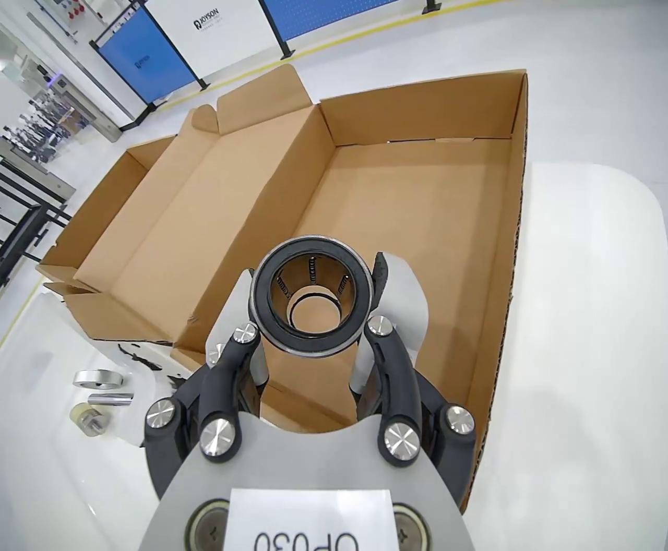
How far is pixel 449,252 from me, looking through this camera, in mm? 217
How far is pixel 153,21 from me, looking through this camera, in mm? 2698
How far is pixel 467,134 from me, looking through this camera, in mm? 254
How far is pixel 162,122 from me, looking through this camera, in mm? 3212
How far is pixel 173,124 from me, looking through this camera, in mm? 2983
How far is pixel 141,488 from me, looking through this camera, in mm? 227
